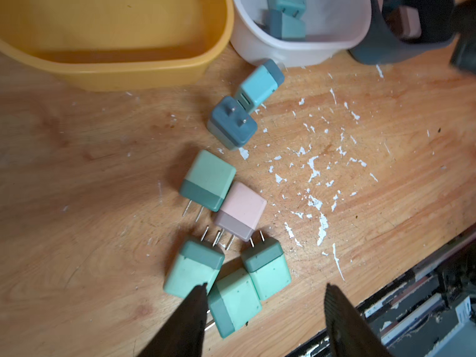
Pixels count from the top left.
the mint green plug located at (265, 263) how wide
Answer: ~39 mm
